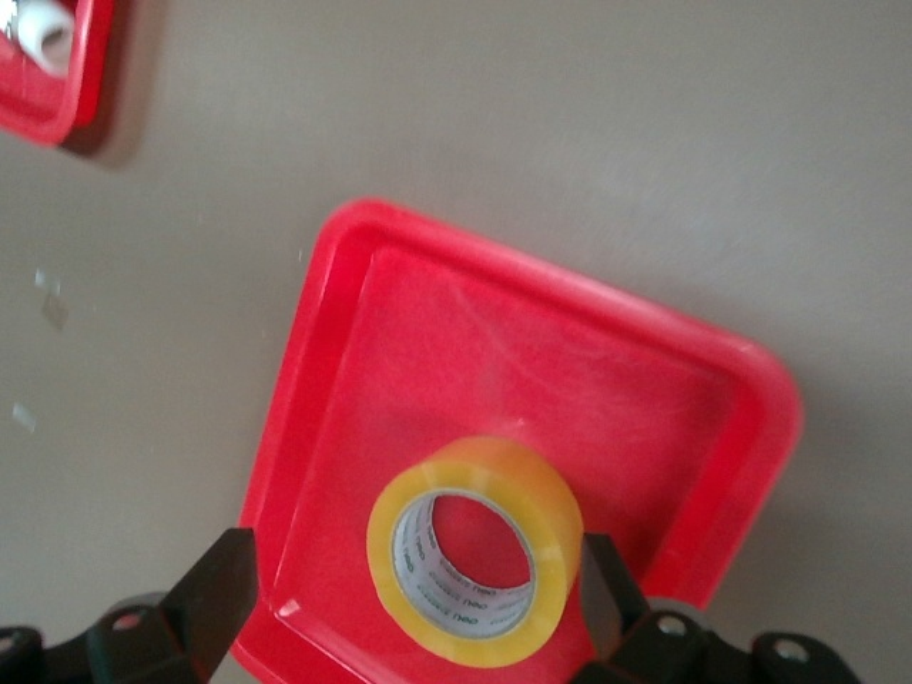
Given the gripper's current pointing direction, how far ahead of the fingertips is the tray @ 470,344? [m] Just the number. 0.164
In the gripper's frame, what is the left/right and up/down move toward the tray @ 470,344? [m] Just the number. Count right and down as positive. +0.019, -0.041
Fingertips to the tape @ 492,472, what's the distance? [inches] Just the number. 4.6
